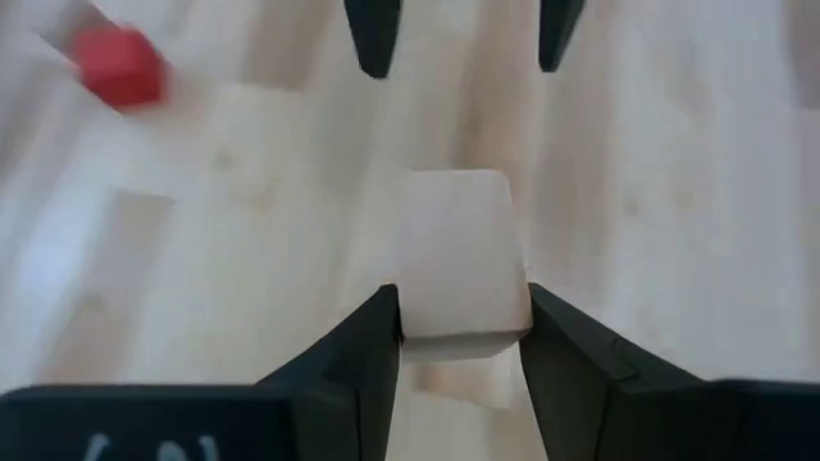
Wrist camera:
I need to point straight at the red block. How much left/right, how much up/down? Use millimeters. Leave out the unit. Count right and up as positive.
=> (-160, 60)
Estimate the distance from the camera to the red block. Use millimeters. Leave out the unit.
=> 211
